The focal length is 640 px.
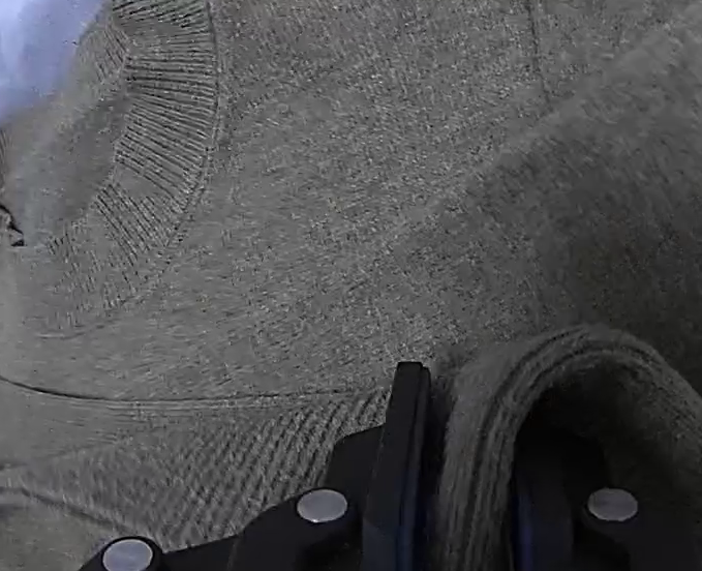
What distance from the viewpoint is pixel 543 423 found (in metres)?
0.10

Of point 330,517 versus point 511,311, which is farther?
point 511,311

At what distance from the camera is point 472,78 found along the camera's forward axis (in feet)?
0.41

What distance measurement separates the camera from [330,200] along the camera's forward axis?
0.469 feet

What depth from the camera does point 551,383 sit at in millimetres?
95

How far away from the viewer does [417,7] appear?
0.418 ft

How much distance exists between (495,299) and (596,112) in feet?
0.14

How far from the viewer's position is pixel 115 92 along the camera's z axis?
0.545ft

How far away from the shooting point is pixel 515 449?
0.09m

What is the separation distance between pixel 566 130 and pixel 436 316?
4.5cm

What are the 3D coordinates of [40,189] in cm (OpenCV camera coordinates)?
(-10.6, -2.9, 19.5)

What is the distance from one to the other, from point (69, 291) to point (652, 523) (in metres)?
0.18

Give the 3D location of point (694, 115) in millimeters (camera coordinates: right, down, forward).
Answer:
(61, -30, 99)

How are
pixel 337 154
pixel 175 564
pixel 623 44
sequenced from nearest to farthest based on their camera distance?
1. pixel 175 564
2. pixel 623 44
3. pixel 337 154

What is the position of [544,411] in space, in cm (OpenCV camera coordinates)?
(3.1, 2.1, 10.1)

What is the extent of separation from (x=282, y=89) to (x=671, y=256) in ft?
0.31

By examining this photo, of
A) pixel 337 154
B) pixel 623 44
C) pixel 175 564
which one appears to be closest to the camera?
pixel 175 564

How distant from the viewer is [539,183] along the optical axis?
11.6 cm

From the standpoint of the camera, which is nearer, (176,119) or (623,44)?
(623,44)

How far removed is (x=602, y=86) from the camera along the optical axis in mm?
108

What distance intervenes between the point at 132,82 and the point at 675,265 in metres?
0.14

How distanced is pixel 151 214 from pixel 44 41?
8.5cm

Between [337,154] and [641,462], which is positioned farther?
[337,154]
